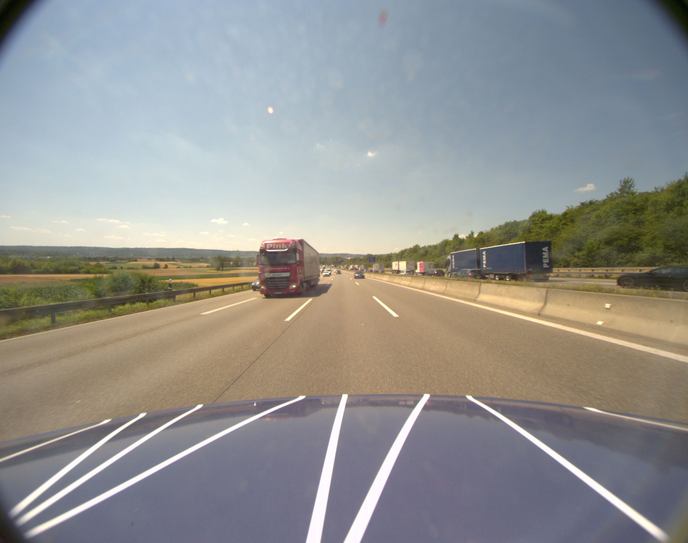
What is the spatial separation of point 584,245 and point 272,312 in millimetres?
46015

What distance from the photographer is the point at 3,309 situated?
955 centimetres

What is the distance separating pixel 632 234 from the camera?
3180cm

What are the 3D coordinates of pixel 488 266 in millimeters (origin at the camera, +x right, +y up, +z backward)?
(17494, 923, -29517)

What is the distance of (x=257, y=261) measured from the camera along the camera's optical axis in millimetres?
15583

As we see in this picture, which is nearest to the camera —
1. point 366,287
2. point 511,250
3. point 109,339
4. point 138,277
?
point 109,339

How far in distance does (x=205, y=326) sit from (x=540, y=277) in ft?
92.5

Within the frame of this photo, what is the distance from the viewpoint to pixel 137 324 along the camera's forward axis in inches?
348

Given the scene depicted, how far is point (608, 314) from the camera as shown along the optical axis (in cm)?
538

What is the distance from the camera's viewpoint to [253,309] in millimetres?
11481

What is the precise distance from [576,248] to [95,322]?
55.6 m

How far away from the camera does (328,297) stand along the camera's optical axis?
15.4 metres

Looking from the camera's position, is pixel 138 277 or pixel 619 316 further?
pixel 138 277

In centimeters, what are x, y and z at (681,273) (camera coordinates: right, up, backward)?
(1862, 4, -1338)

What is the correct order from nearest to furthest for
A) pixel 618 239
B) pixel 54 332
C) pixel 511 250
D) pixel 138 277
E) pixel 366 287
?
pixel 54 332 < pixel 138 277 < pixel 366 287 < pixel 511 250 < pixel 618 239

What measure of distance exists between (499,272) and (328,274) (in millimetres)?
47169

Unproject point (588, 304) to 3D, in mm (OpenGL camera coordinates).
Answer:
(5975, -743, -5948)

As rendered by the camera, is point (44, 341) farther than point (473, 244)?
No

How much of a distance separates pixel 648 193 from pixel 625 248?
11.5m

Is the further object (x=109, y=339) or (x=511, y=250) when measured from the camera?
(x=511, y=250)

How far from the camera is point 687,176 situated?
28832 millimetres

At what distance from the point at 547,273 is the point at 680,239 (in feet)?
58.2

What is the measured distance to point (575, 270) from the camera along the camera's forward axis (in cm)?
3265
